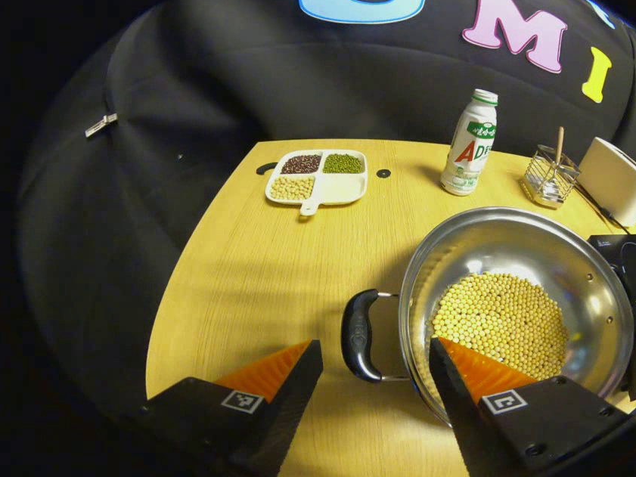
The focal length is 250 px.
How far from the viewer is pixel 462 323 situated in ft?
0.67

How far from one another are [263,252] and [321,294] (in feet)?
0.32

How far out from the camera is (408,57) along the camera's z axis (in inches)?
14.35

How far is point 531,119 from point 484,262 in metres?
0.61

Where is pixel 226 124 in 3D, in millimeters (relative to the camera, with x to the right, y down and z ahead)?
(-243, -310, 510)

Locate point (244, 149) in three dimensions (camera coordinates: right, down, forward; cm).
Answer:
(-20.1, -25.5, 57.2)

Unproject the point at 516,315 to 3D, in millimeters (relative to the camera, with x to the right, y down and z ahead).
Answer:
(215, 103, 190)

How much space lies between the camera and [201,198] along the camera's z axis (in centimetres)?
67.0

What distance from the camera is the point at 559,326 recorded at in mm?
159

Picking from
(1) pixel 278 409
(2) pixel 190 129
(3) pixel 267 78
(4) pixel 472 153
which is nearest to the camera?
(1) pixel 278 409

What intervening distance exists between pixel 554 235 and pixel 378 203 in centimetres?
25.5

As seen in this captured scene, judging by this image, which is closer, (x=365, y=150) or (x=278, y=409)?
(x=278, y=409)

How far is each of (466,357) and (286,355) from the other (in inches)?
3.98

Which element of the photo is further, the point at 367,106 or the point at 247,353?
the point at 367,106

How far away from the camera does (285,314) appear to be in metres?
0.24

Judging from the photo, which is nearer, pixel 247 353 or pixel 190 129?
pixel 247 353

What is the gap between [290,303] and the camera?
0.25 m

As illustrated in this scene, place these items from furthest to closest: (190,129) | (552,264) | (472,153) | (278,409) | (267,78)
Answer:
1. (190,129)
2. (267,78)
3. (472,153)
4. (552,264)
5. (278,409)

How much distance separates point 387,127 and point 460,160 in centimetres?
28.7

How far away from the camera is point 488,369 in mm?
81

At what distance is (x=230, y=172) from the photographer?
0.63 m

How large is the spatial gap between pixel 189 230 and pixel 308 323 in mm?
614

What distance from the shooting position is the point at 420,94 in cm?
43.8
